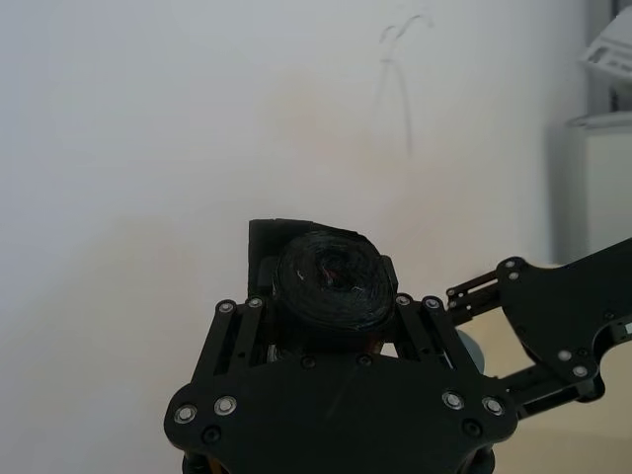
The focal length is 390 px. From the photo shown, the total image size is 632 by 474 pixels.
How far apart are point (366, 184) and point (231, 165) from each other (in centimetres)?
17.6

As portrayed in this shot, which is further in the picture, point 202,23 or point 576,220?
point 576,220

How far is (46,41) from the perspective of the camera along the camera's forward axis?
237 mm

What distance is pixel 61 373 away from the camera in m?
0.24

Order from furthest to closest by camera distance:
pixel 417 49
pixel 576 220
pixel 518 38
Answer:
pixel 576 220
pixel 518 38
pixel 417 49

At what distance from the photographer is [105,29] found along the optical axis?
9.97 inches

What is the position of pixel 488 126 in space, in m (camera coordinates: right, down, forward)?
(0.274, -0.177, 0.613)

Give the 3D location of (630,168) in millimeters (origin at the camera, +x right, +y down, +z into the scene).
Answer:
(615, -136, 750)

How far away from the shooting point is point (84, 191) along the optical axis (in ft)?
0.81

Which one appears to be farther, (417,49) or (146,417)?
(417,49)

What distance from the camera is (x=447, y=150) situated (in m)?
0.54

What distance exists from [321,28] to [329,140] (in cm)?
10.3

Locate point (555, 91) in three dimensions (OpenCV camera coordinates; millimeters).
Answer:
(494, -302, 790)

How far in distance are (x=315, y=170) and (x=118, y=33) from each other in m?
0.20

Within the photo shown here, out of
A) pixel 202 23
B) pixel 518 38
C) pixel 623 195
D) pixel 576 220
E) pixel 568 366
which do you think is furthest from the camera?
pixel 576 220

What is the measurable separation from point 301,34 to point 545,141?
0.66m

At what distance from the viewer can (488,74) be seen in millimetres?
592

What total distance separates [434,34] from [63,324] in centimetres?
49.5

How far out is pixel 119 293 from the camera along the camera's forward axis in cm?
26.2

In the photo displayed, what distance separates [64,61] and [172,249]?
0.14 meters

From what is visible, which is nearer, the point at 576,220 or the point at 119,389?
the point at 119,389

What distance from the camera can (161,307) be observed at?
0.929 ft

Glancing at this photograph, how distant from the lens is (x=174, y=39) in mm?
278
